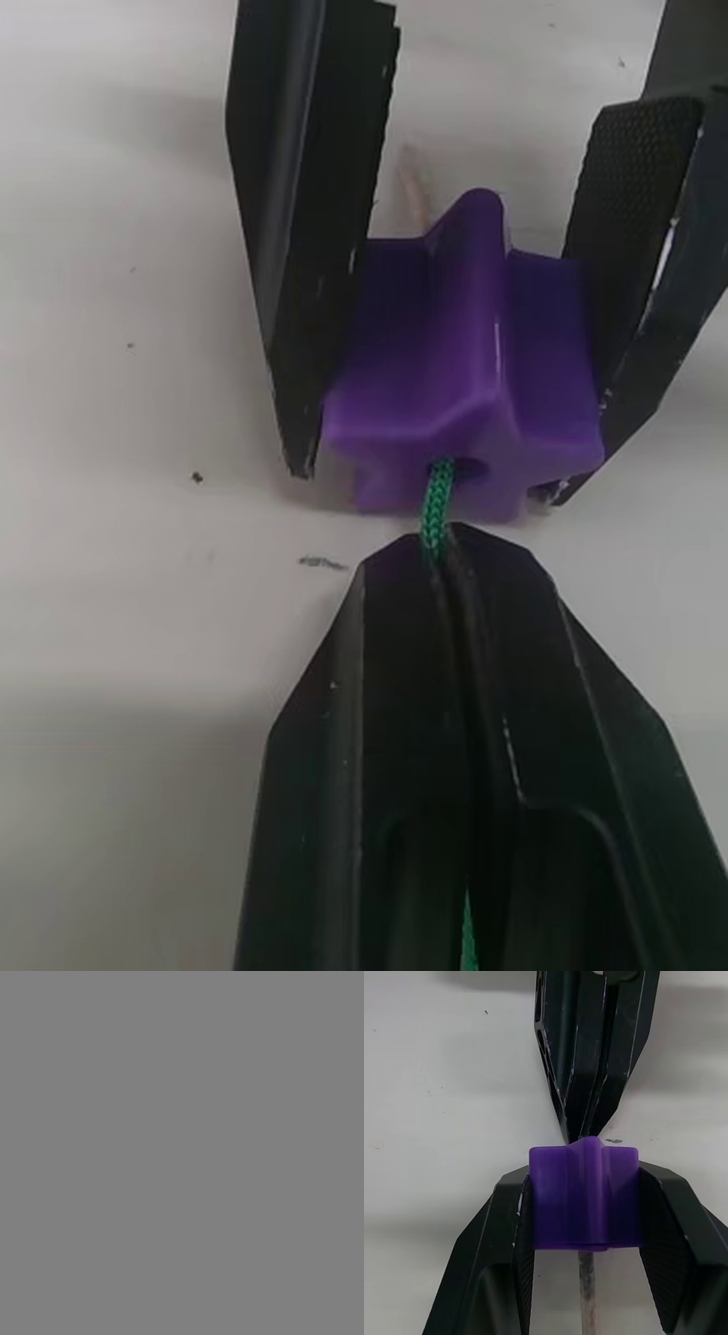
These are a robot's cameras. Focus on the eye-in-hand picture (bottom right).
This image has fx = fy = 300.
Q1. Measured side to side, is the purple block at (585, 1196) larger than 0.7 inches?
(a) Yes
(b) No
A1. a

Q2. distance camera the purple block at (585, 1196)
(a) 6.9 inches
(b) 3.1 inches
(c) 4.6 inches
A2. b

